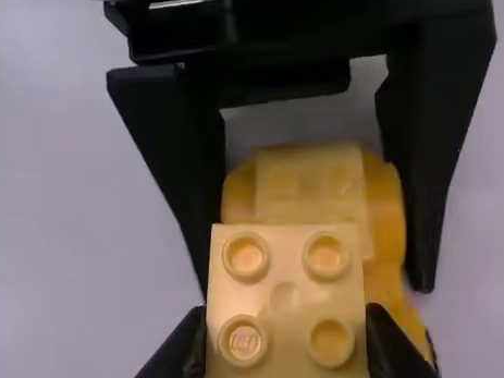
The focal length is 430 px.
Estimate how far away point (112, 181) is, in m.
0.174
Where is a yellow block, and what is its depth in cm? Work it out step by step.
Location: (286, 358)
Edge pixels: (208, 327), (364, 327)
Size in pixels = 364 − 208 = 156 px
Physical size ≈ 3.1 cm
Depth = focal length × physical size / size in pixels = 430 × 3.1 / 156 = 8.5 cm
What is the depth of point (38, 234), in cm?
16.4
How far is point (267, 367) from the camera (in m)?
0.081
